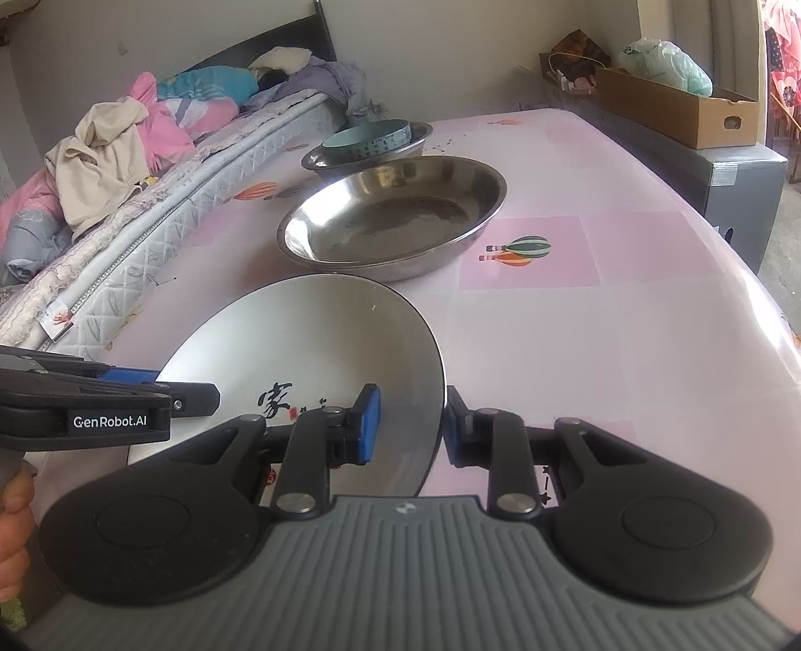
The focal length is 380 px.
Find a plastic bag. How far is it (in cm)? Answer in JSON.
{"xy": [655, 59], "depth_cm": 63.1}
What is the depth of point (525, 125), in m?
0.527
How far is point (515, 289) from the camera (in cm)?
24.4
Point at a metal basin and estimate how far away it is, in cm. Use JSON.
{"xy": [396, 220], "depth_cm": 34.8}
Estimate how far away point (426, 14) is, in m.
1.447
